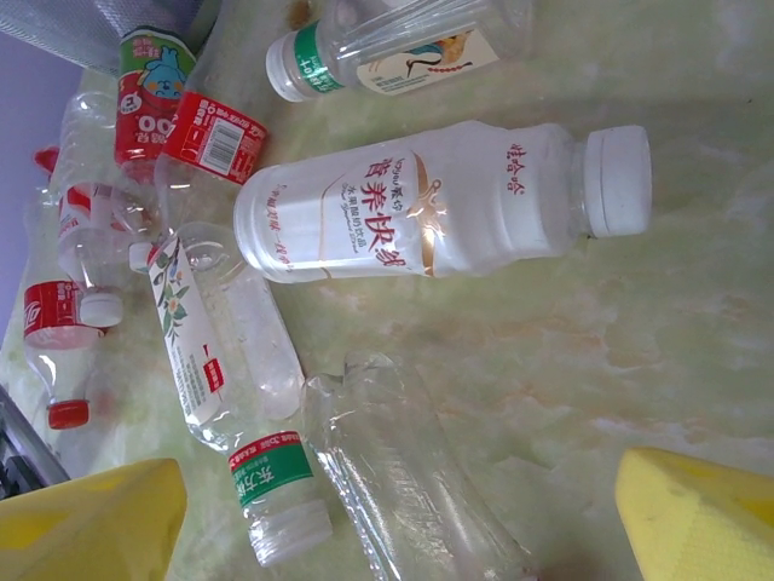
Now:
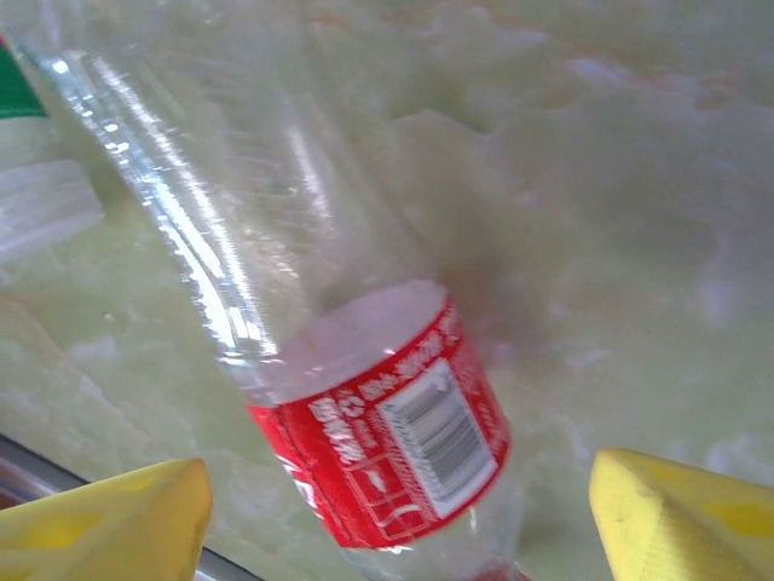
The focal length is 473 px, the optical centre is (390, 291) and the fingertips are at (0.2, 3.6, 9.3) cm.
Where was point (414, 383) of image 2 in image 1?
out of view
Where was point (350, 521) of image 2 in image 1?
out of view
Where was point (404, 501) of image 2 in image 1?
out of view
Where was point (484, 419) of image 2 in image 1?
out of view
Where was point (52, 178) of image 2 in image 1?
[309, 510]
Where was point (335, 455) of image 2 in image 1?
out of view
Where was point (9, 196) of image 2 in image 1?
[288, 523]
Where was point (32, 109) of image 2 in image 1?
[307, 473]
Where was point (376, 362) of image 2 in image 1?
out of view
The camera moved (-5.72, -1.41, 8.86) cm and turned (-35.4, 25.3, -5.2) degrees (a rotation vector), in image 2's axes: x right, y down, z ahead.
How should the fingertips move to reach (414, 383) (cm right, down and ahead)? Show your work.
In image 1: out of view, so can't triangulate
Estimated depth ≈ 10.3 cm
Right of the camera = (x - centre x) × depth / focal length = (414 - 390) × 10.3 / 473 = 0.5 cm
Down from the camera = (y - centre y) × depth / focal length = (383 - 291) × 10.3 / 473 = 2.0 cm
From the fingertips = (right, down, depth) - fingertips = (0.5, 2.0, 10.3) - (0.2, 3.6, 9.3) = (0.3, -1.6, 1.0) cm
Between the fingers? no
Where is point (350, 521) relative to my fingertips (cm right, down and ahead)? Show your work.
In image 1: out of view, so can't triangulate
Estimated depth ≈ 11.3 cm
Right of the camera = (x - centre x) × depth / focal length = (350 - 390) × 11.3 / 473 = -1.0 cm
Down from the camera = (y - centre y) × depth / focal length = (521 - 291) × 11.3 / 473 = 5.5 cm
From the fingertips = (right, down, depth) - fingertips = (-1.0, 5.5, 11.3) - (0.2, 3.6, 9.3) = (-1.2, 1.9, 2.0) cm
Between the fingers? no
